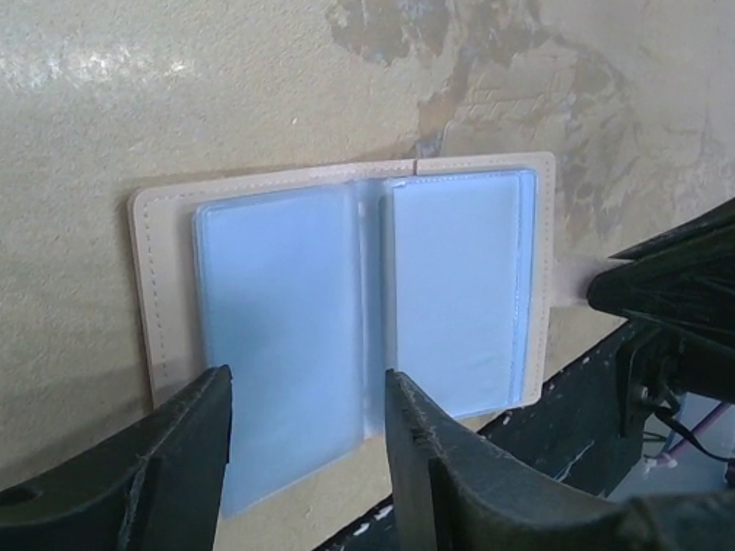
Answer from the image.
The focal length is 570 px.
The point at <686, 99> lies at roughly 41 centimeters from the camera.
The z-distance from the camera to the point at <416, 375> is 21 centimeters.
The estimated distance from the point at <31, 156> to the point at <293, 470> is 12 centimeters.
From the viewpoint of this photo, the point at <31, 156> is 12 centimeters away.
The range from the camera to the point at <444, 95> is 22 centimeters.
Checking the point at <646, 22> against the point at <293, 470>, the one with less depth is the point at <293, 470>.
